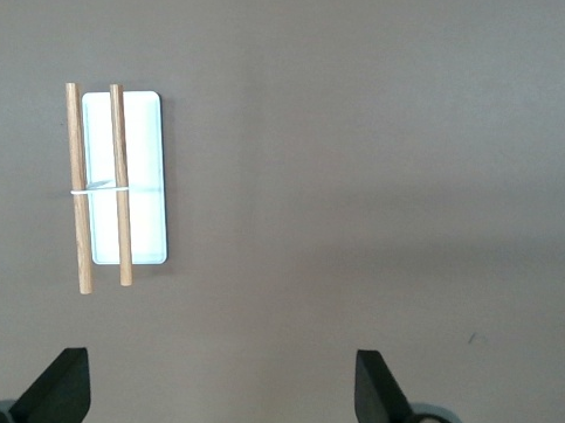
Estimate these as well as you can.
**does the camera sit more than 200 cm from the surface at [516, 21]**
No

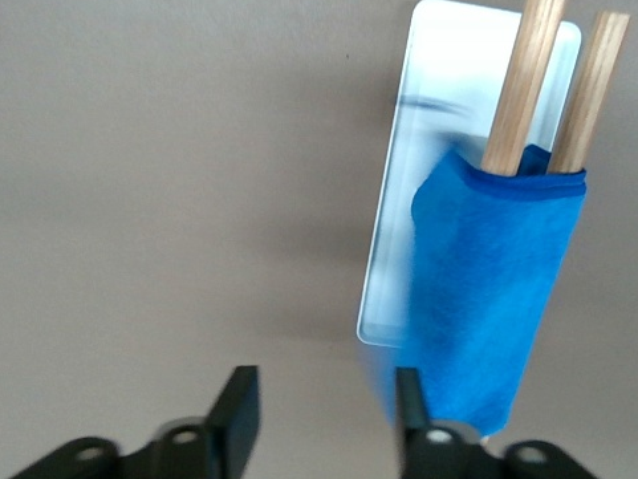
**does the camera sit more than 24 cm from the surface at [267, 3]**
Yes

